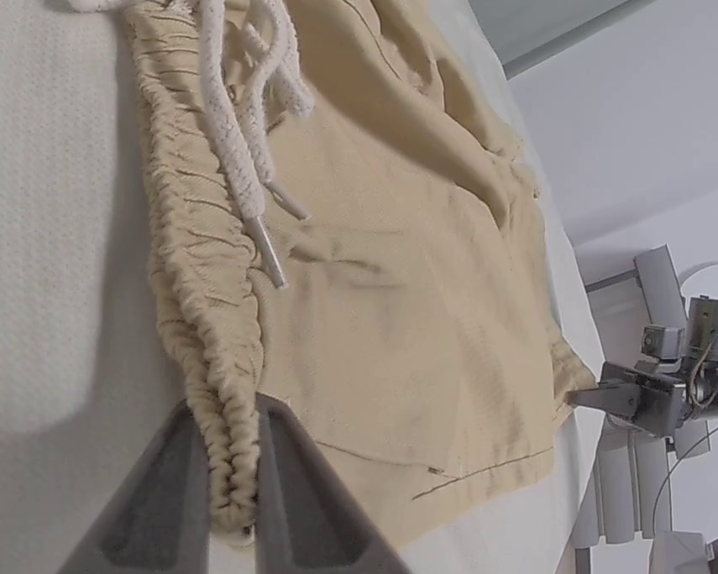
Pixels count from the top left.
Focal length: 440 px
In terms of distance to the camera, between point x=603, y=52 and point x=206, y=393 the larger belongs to point x=603, y=52.
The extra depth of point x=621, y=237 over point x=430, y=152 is 78.1 inches.
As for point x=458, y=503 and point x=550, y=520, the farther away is point x=550, y=520.
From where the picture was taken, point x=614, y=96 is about 75.7 inches away.
